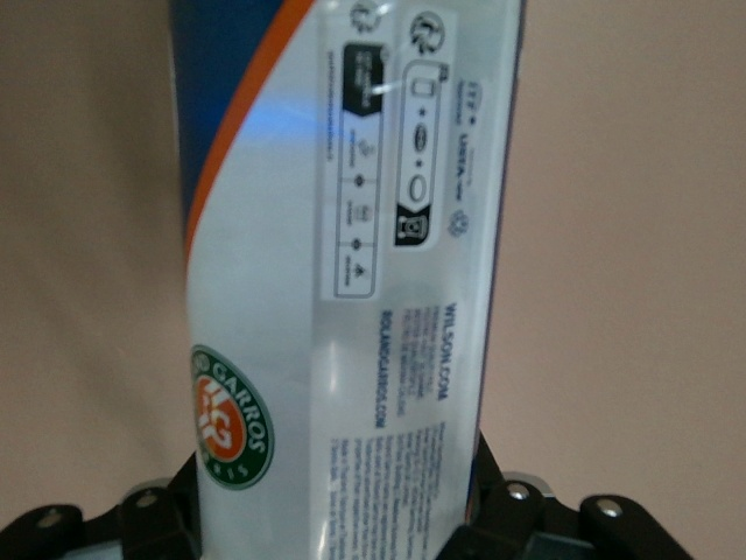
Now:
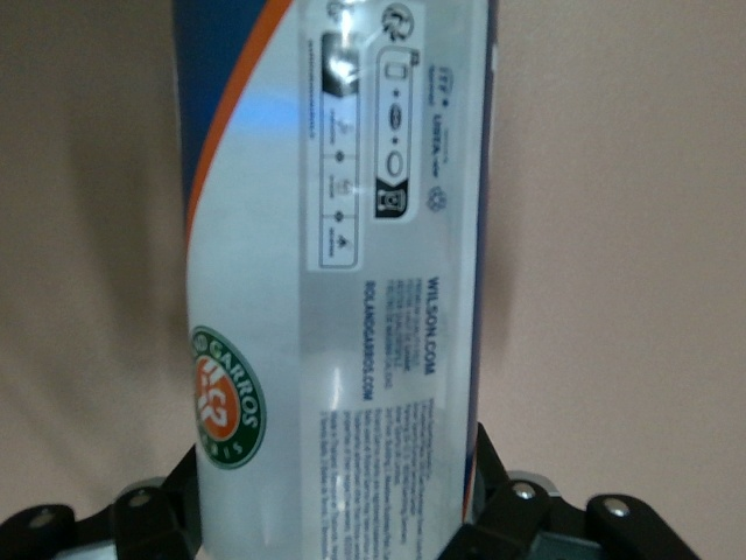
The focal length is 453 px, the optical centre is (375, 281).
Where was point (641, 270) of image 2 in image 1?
[573, 340]
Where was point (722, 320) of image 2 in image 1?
[631, 370]
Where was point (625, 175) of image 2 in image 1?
[556, 279]
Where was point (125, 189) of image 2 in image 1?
hidden
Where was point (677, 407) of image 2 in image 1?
[607, 433]
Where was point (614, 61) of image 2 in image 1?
[543, 207]
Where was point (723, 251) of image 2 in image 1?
[626, 324]
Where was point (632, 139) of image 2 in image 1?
[559, 255]
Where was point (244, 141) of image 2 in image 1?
moved
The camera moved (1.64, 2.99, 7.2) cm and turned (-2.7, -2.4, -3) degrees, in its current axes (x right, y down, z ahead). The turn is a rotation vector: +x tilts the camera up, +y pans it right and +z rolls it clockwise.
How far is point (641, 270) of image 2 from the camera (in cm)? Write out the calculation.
Match in image 1: (573, 340)
Lens distortion: small
With the camera's turn undone = (573, 340) rotated by (2.7, 2.4, 3) degrees = (592, 330)
Shift in y = 330 − 270 = 60 px
Pixels from centre = 330 − 281 = 49 px
Depth = (focal length × move down − pixels from centre × move ahead) ÷ shift = (453 × 2.99 − 49 × 7.2) ÷ 60 = (1354.47 − 352.8) ÷ 60 = 1001.67 ÷ 60 = 16.7 cm
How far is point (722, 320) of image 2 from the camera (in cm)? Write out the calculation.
Match in image 1: (631, 370)
Lens distortion: small
With the camera's turn undone = (631, 370) rotated by (2.7, 2.4, 3) degrees = (650, 364)
Shift in x = 650 − 722 = -72 px
Pixels from centre = 650 − 375 = 275 px
Depth = (focal length × move right − pixels from centre × move ahead) ÷ shift = (453 × 1.64 − 275 × 7.2) ÷ (-72) = (742.92 − 1980) ÷ (-72) = -1237.08 ÷ (-72) = 17.2 cm
